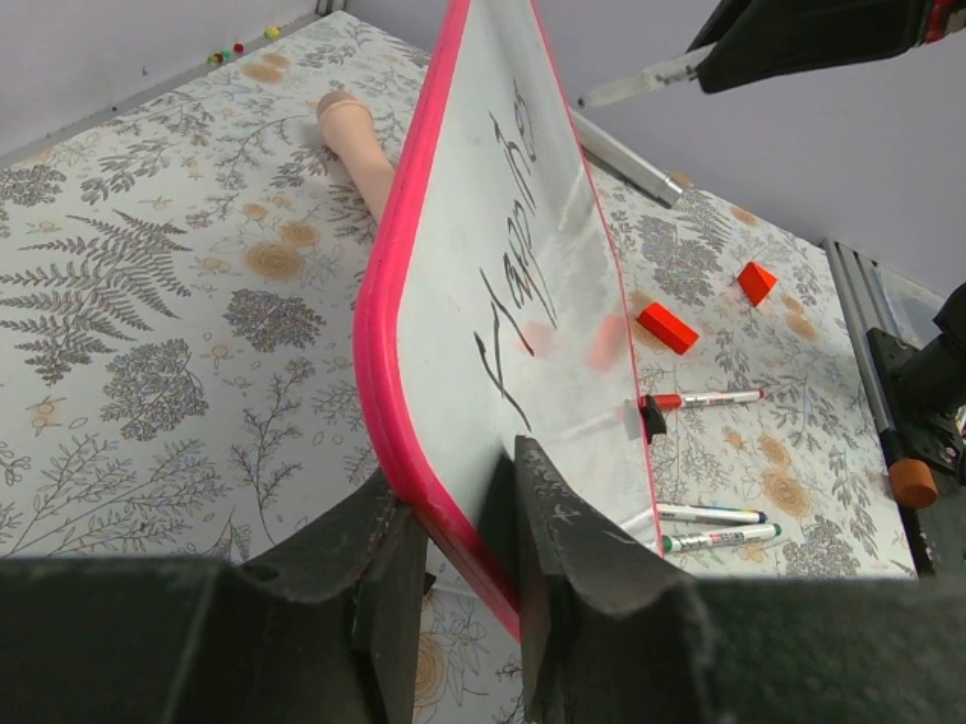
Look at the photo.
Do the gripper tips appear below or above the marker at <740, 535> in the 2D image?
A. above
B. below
A.
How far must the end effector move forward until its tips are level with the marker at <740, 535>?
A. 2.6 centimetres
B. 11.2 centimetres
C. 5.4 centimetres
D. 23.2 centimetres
B.
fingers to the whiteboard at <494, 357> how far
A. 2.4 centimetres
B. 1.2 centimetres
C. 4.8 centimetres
A.
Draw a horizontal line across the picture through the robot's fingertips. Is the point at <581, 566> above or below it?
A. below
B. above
A.
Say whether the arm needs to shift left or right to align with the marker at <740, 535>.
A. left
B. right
B.
